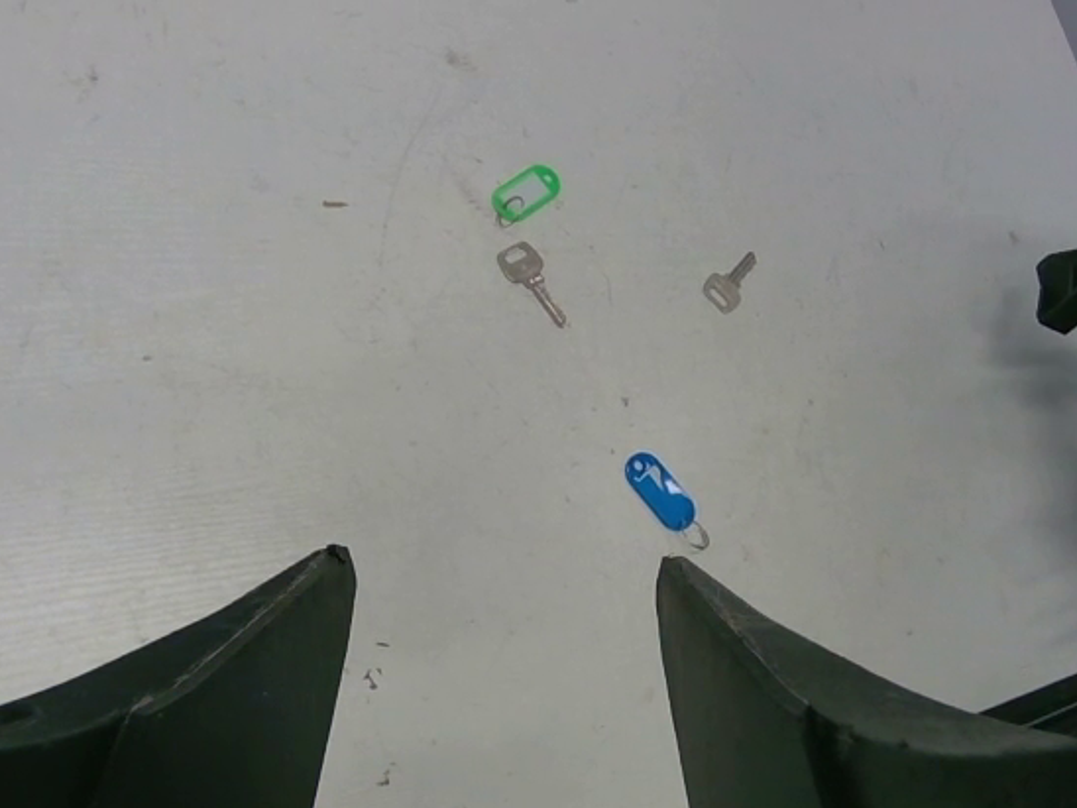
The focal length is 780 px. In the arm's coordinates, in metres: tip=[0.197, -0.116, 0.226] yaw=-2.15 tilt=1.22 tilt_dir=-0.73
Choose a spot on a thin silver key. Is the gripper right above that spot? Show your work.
Thin silver key: at (519, 260)
Spot straight below the gripper: (337, 652)
Gap right in the picture ≈ 0.080 m
Gap up in the picture ≈ 0.215 m
Picture right, in the arm's axes = (cos(yaw), sin(yaw)) = (cos(-2.15), sin(-2.15)) = (-0.547, -0.837)
Picture up, in the arm's axes = (-sin(yaw), cos(yaw)) = (0.837, -0.547)
Move = gap right × picture right + gap up × picture up = 0.080 × (-0.547, -0.837) + 0.215 × (0.837, -0.547) = (0.136, -0.185) m
Target = tip + move = (0.197, -0.116) + (0.136, -0.185) = (0.333, -0.301) m
Length of the move = √(0.136² + (-0.185)²) = 0.230 m
Lined up (within 0.02 m)? 0.230 ≥ 0.02, so no
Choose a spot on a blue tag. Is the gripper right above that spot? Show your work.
Blue tag: at (651, 476)
Spot straight below the gripper: (337, 652)
Gap right in the picture ≈ 0.158 m
Gap up in the picture ≈ 0.100 m
Picture right, in the arm's axes = (cos(yaw), sin(yaw)) = (cos(-2.15), sin(-2.15)) = (-0.547, -0.837)
Picture up, in the arm's axes = (-sin(yaw), cos(yaw)) = (0.837, -0.547)
Move = gap right × picture right + gap up × picture up = 0.158 × (-0.547, -0.837) + 0.100 × (0.837, -0.547) = (-0.003, -0.187) m
Target = tip + move = (0.197, -0.116) + (-0.003, -0.187) = (0.194, -0.303) m
Length of the move = √((-0.003)² + (-0.187)²) = 0.187 m
Lined up (within 0.02 m)? 0.187 ≥ 0.02, so no
